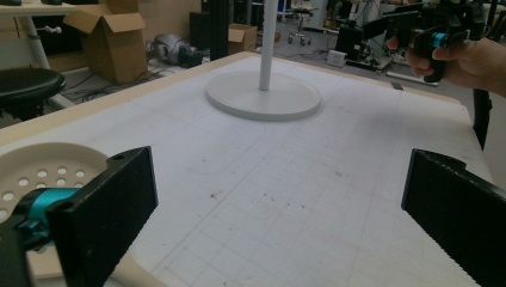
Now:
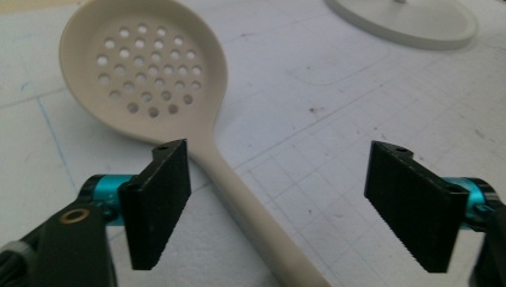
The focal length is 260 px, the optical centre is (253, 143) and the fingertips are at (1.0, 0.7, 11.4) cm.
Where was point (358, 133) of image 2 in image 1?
[252, 203]
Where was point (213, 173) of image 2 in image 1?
[132, 284]
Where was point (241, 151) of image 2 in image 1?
[156, 251]
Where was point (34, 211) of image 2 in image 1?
out of view
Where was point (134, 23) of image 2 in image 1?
[33, 171]
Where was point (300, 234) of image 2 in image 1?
out of view
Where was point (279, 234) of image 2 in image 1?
out of view
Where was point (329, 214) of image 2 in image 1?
[241, 280]
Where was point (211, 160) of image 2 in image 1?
[130, 273]
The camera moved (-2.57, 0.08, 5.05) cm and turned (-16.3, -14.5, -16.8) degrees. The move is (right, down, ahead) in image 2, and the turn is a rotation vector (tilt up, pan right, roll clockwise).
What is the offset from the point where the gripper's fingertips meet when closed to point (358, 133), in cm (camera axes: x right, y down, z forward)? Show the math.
Same point in image 1: (252, 203)
Lens distortion: small
Without the rotation = (252, 203) rotated by (16.3, 14.5, 16.8) degrees = (311, 136)
Shift in x = 311 - 358 = -47 px
Pixels from centre = 311 - 253 = 58 px
Depth = (focal length * move right - pixels from centre * move ahead) / shift = (260 * (-2.57) - 58 * 5.05) / (-47) = (-668.2 - 292.9) / (-47) = -961.1 / (-47) = 20.4 cm
Right of the camera = (x - centre x) * depth / focal length = (358 - 253) * 20.4 / 260 = 8.2 cm
Down from the camera = (y - centre y) * depth / focal length = (133 - 143) * 20.4 / 260 = -0.8 cm
From the fingertips = (right, down, depth) - fingertips = (8.2, -0.8, 20.4) - (1.0, 0.7, 11.4) = (7.2, -1.5, 9.0) cm
If I closed now, would that point be between the fingertips? no
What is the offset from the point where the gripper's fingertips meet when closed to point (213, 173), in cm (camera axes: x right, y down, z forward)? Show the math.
Same point in image 1: (132, 284)
Lens distortion: small
Without the rotation = (132, 284) rotated by (16.3, 14.5, 16.8) degrees = (192, 168)
Shift in x = 192 - 213 = -21 px
Pixels from centre = 192 - 253 = -61 px
Depth = (focal length * move right - pixels from centre * move ahead) / shift = (260 * (-2.57) - (-61) * 5.05) / (-21) = (-668.2 - (-308.05)) / (-21) = -360.15 / (-21) = 17.1 cm
Right of the camera = (x - centre x) * depth / focal length = (213 - 253) * 17.1 / 260 = -2.6 cm
Down from the camera = (y - centre y) * depth / focal length = (173 - 143) * 17.1 / 260 = 2.0 cm
From the fingertips = (right, down, depth) - fingertips = (-2.6, 2.0, 17.1) - (1.0, 0.7, 11.4) = (-3.6, 1.3, 5.7) cm
If I closed now, would that point be between the fingertips? no
